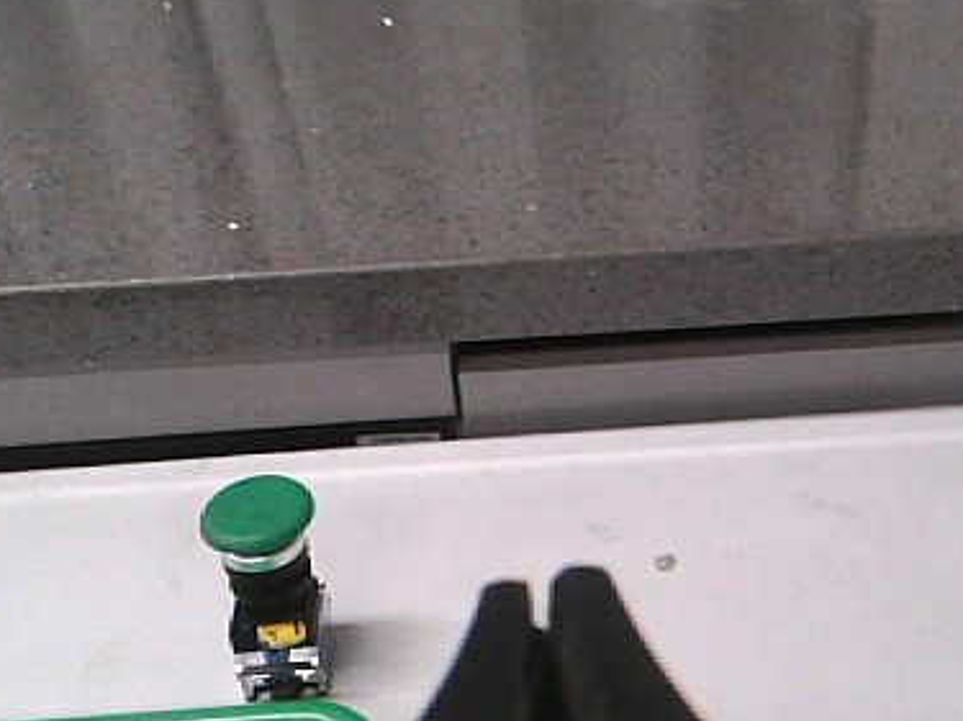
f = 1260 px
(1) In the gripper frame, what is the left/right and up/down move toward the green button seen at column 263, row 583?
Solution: To center the green button seen at column 263, row 583 on the tool axis, the gripper moves 9.7 cm to the left and 16.3 cm down.
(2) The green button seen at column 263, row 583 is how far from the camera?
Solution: It's roughly 43.1 cm from the lens.
